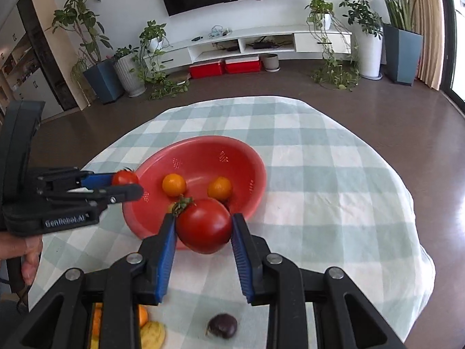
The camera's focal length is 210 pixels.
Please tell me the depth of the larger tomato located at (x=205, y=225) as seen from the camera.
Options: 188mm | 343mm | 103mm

103mm

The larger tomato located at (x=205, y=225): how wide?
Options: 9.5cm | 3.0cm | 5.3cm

3.0cm

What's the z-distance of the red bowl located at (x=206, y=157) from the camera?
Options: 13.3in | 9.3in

13.3in

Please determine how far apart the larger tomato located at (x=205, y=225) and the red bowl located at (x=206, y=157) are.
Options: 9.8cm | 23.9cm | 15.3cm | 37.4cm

23.9cm

